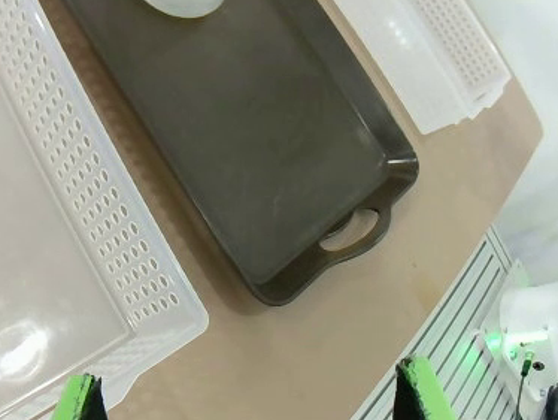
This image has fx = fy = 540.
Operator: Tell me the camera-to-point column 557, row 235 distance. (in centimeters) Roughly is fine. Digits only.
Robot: 159
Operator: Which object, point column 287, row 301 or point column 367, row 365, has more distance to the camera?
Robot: point column 367, row 365
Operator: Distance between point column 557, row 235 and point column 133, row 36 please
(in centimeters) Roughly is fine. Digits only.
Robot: 157
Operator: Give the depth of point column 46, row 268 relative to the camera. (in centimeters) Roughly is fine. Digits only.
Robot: 33
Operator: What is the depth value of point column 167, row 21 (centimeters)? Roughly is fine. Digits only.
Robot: 45
